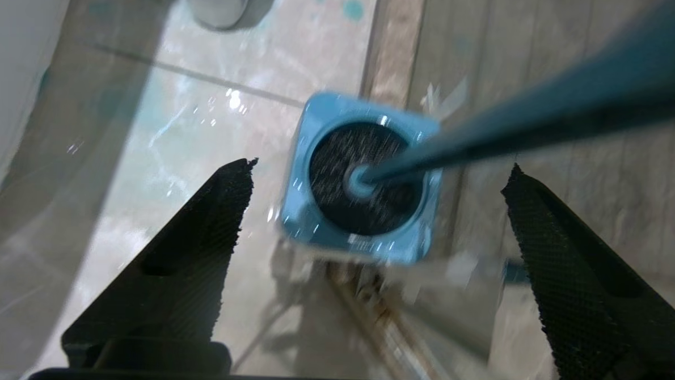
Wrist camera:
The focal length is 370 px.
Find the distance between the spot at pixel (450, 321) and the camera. Roughly 40.9 cm.
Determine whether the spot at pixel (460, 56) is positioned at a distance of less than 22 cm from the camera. No.
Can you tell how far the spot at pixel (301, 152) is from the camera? Roughly 22.4 cm.
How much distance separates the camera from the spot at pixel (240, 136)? Roughly 38.8 cm.
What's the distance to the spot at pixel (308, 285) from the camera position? Roughly 39.0 cm.
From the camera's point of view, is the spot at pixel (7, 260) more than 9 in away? Yes.
